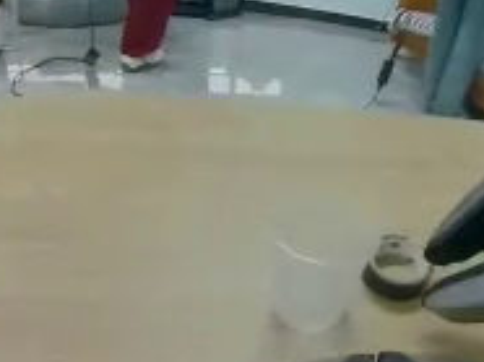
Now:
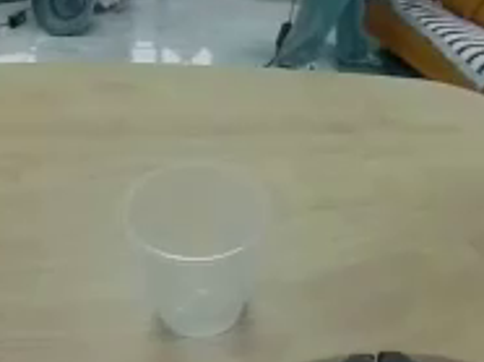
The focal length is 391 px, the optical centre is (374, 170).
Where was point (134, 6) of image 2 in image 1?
[211, 36]
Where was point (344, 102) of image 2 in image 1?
[420, 142]
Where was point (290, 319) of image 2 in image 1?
[378, 325]
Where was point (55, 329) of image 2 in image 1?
[183, 319]
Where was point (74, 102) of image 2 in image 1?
[186, 130]
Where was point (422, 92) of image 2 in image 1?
out of view
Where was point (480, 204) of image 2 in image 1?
out of view
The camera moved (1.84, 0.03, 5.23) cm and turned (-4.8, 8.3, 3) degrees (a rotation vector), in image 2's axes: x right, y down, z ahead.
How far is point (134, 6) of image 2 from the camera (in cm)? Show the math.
In image 1: (211, 36)
Lens distortion: too large to triangulate
Estimated depth ≈ 189.0 cm
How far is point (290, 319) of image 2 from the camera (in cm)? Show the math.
In image 1: (378, 325)
Lens distortion: too large to triangulate
Estimated depth ≈ 22.5 cm
